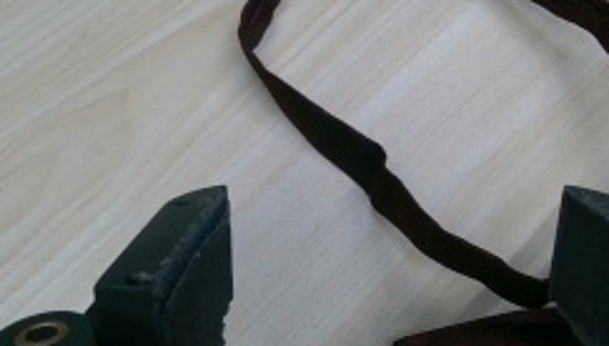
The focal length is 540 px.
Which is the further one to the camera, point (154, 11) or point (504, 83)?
point (154, 11)

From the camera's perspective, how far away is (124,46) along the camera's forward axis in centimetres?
20.1

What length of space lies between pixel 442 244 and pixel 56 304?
0.364 feet

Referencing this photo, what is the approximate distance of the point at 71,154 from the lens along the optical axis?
0.182 meters

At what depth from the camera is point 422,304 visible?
0.475ft

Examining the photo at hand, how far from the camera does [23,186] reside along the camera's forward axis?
0.585ft

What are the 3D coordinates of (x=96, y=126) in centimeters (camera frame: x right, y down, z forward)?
(-6.8, -1.5, 18.5)

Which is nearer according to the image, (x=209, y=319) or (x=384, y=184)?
(x=209, y=319)

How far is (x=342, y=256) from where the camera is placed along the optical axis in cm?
15.4

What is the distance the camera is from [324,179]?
16.6cm

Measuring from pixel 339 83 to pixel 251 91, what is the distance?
2.9 centimetres

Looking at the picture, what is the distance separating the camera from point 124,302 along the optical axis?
0.069 meters

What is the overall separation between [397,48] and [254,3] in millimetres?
55

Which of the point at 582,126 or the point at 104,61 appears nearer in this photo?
the point at 582,126

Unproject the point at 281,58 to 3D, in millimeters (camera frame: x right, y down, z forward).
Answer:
(-7, -39, 189)

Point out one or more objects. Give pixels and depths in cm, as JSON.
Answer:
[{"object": "table", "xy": [3, 38], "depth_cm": 20.9}]

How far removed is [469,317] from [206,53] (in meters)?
0.124

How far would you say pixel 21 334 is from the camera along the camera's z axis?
2.71 inches
